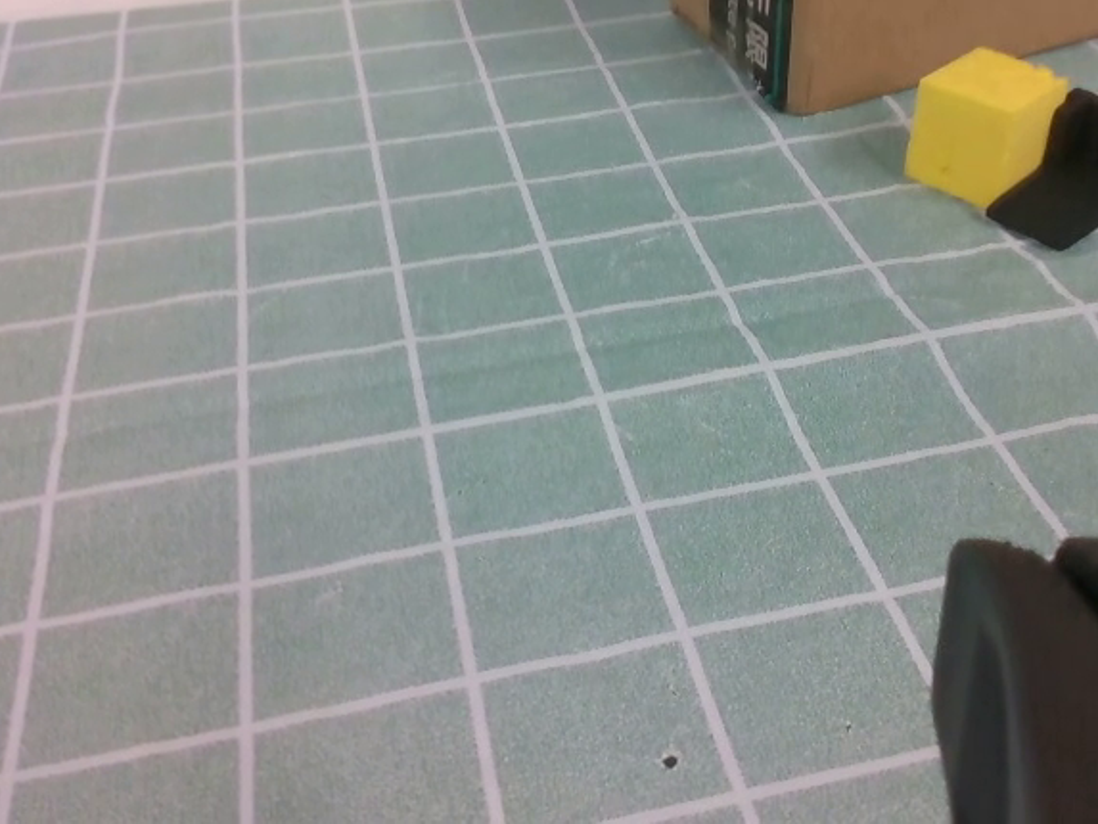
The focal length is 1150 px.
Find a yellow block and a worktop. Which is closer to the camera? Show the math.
Yellow block: pixel (980, 123), depth ~ 38.4 cm
Worktop: pixel (464, 386), depth ~ 34.1 cm
Depths: 34.1 < 38.4
Closer: worktop
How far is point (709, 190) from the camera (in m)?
0.417
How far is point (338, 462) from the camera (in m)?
0.320
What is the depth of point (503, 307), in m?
0.370
